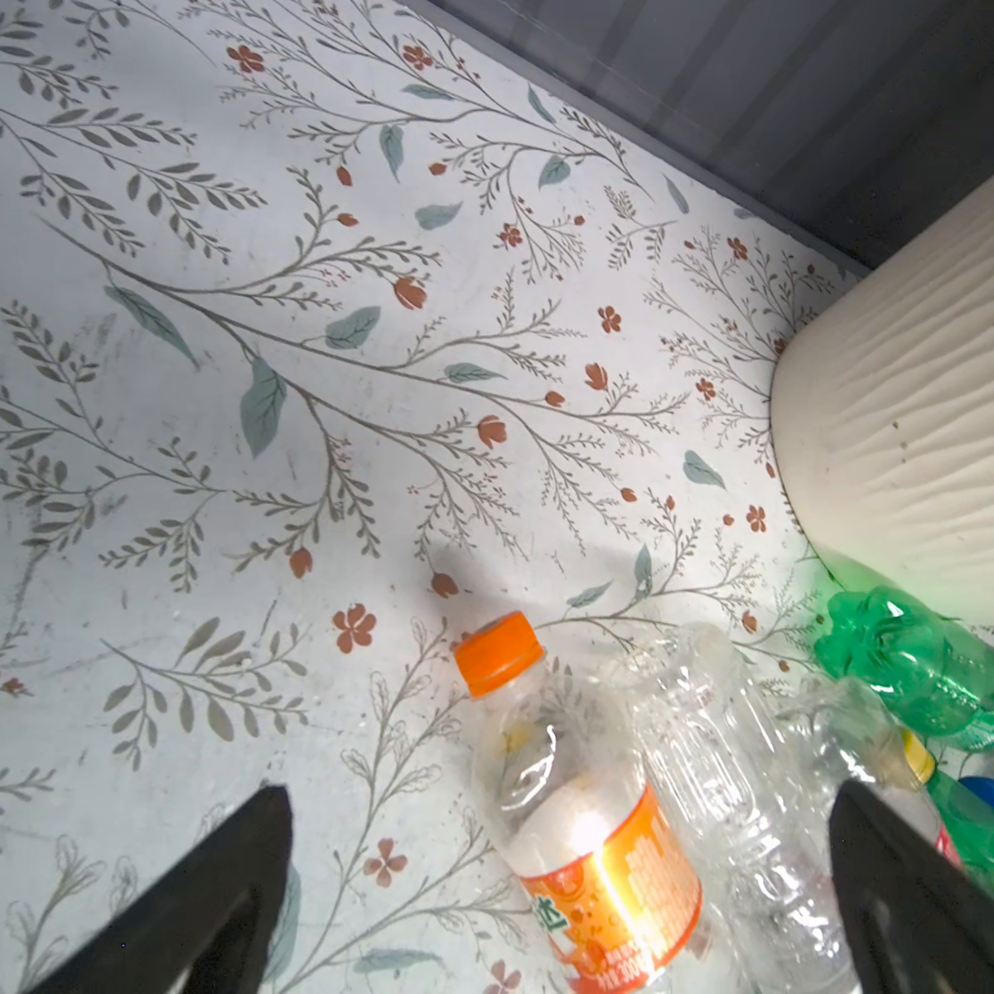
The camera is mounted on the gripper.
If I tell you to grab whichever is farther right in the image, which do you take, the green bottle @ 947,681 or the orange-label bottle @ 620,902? The green bottle.
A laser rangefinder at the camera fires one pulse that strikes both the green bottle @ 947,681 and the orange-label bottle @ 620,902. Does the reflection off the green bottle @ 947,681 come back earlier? No.
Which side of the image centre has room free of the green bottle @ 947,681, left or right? Left.
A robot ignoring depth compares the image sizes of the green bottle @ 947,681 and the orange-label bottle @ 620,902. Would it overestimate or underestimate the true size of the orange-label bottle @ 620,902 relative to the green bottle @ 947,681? Overestimate.
